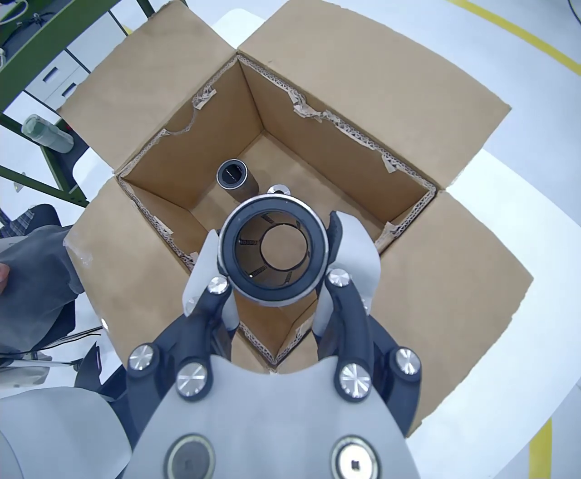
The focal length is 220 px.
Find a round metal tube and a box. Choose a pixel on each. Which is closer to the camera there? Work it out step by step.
Round metal tube: at (233, 175), depth: about 36.0 cm
Box: at (332, 105), depth: about 23.0 cm
Depths: 23.0 < 36.0
Answer: box
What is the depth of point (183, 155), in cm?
32.3
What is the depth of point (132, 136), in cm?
26.9
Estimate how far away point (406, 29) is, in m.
1.16
